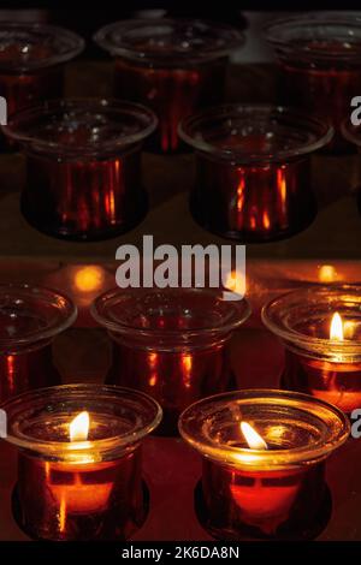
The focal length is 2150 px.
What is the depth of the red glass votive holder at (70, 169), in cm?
111.5
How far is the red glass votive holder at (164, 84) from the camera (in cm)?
116.4
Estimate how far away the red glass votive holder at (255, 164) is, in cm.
111.5
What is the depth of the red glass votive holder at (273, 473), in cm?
99.8
